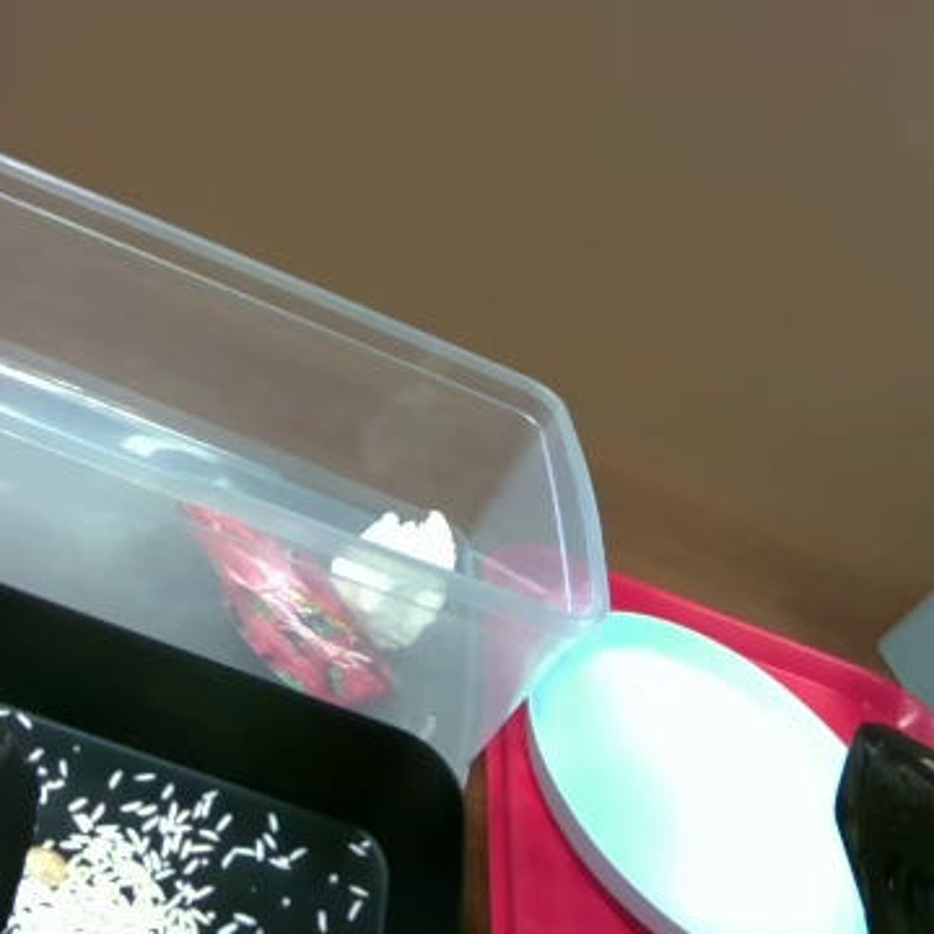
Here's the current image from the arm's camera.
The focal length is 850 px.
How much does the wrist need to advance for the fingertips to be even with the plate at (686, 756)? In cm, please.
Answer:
21.5 cm.
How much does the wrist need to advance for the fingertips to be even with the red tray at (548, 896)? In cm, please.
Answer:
12.9 cm.
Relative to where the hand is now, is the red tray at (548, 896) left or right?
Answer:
Confirmed: right.
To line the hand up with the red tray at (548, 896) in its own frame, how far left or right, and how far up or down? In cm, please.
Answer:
Shift 3.9 cm right and 19.4 cm down.
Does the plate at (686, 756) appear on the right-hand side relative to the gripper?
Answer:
yes
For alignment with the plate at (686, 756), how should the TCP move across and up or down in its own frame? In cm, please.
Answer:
Shift 11.3 cm right and 21.3 cm down.
